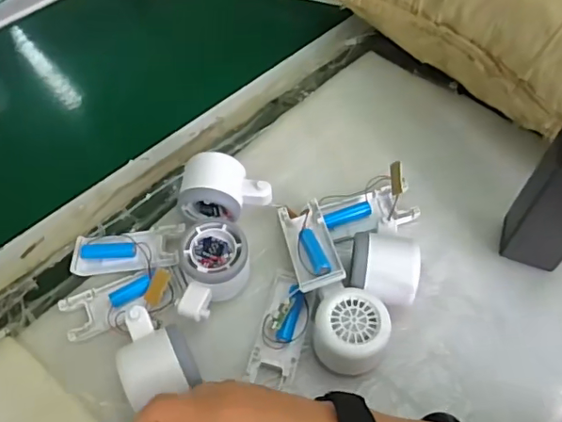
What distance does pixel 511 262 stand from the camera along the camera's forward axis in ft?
1.590

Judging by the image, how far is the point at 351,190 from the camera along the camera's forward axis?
51.7 cm

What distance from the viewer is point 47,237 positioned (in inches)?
19.71

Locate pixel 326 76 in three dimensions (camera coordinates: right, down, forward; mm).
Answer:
(52, -156, 617)

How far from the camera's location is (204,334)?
44.8 cm

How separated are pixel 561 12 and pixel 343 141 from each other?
22.4 cm

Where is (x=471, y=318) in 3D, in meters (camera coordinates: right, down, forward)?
(0.165, 0.094, 0.465)

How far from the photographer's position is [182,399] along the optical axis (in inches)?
12.57

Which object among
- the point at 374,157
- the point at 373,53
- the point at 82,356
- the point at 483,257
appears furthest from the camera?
the point at 373,53

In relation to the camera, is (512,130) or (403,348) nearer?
(403,348)

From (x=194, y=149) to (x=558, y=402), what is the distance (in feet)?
1.326

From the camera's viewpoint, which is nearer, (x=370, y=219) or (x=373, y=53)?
(x=370, y=219)

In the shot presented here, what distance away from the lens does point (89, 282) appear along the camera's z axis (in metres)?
0.476

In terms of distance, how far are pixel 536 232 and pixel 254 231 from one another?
244 millimetres

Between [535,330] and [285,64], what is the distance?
390mm

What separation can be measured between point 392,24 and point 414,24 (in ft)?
0.106

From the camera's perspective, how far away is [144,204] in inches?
20.48

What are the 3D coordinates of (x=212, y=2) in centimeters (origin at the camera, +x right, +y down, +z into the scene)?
(-11.5, -34.8, 87.6)

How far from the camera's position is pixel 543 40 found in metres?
0.454

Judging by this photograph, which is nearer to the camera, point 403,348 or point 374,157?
point 403,348

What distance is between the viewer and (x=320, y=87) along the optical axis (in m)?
0.609

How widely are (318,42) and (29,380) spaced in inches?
19.07

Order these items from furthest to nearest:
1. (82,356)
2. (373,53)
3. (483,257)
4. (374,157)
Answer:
(373,53) → (374,157) → (483,257) → (82,356)
